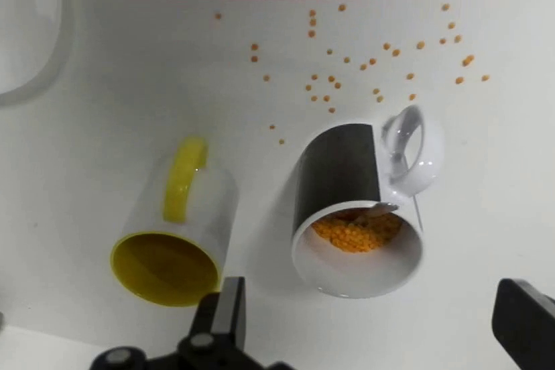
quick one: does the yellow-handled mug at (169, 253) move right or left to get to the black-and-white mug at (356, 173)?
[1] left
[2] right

[2] right

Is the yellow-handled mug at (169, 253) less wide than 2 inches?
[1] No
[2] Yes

[1] No

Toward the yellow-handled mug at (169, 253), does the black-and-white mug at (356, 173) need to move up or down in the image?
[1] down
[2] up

[1] down

